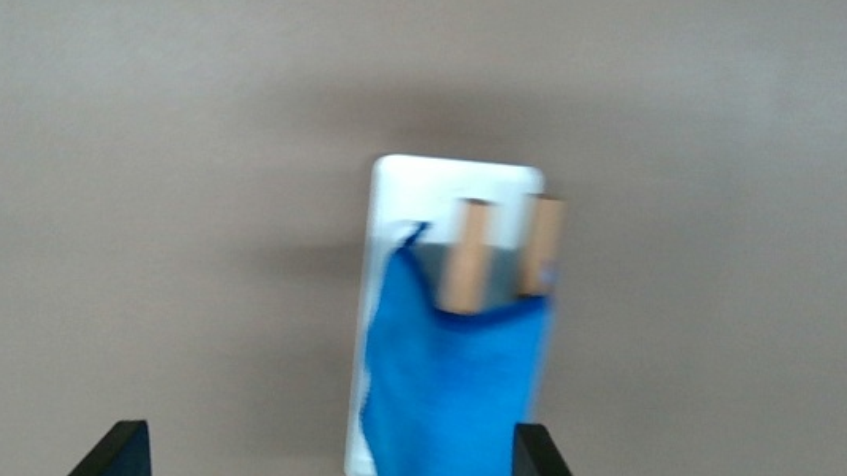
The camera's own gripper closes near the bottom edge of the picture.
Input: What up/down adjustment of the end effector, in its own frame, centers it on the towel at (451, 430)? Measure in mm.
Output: 51 mm down
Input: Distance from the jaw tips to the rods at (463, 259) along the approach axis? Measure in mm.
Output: 126 mm
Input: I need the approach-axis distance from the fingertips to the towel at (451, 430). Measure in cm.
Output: 13.8 cm
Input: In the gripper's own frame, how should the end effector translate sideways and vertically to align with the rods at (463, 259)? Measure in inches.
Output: 2.1 in right and 1.5 in up
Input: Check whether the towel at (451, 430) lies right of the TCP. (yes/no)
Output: yes
